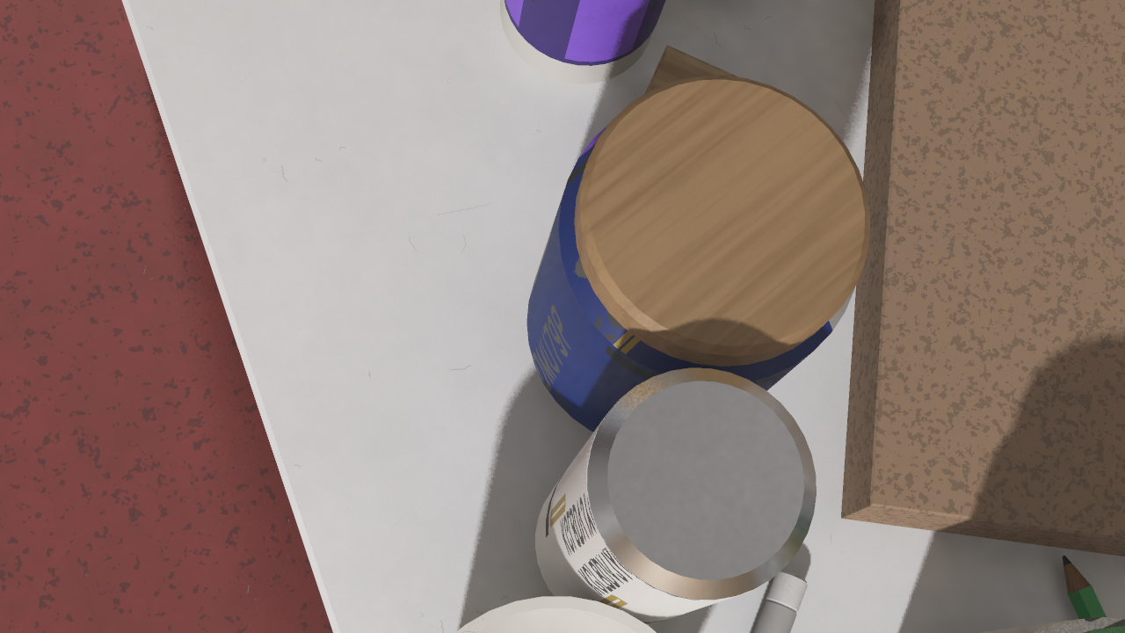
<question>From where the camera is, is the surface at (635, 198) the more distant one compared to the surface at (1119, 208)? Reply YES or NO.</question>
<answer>NO.</answer>
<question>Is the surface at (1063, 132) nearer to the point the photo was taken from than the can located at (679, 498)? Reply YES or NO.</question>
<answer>NO.</answer>
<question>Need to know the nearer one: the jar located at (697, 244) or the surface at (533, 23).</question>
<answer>The jar located at (697, 244).</answer>
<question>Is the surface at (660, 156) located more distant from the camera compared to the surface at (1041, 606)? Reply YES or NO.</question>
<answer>NO.</answer>
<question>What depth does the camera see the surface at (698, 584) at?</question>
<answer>12.8 in.</answer>
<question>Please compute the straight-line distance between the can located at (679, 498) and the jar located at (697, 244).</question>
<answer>2.6 in.</answer>
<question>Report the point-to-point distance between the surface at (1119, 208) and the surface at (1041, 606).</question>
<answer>5.1 in.</answer>
